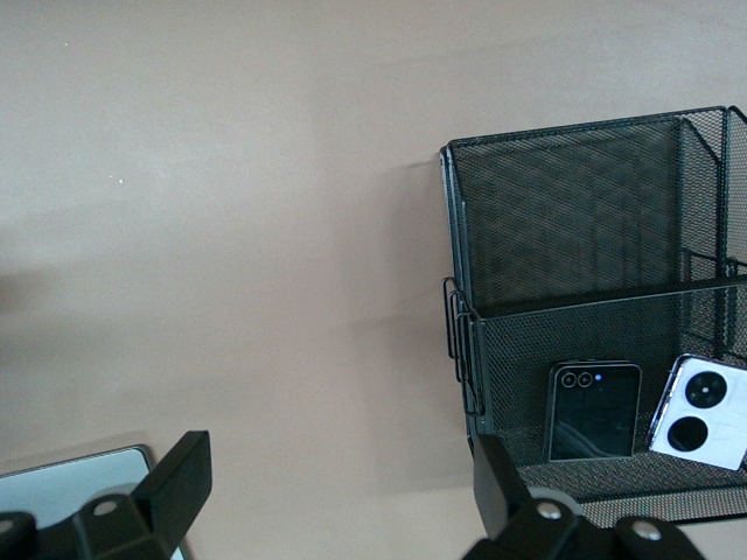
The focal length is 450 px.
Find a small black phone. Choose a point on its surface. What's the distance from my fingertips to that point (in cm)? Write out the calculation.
Where the fingertips would meet: at (346, 446), depth ~ 16.4 cm
Small black phone: at (594, 410), depth ~ 37.3 cm
Forward = object depth - fingertip depth = 37.3 - 16.4 = 20.9 cm
Right of the fingertips ~ 19.3 cm
Down from the fingertips ~ 4.7 cm
Straight-line distance = sqrt(forward**2 + right**2 + down**2) = sqrt(20.9**2 + 19.3**2 + 4.7**2) = 28.8 cm
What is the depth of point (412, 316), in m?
0.494
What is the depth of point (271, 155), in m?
0.460
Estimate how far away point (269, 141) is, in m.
0.457
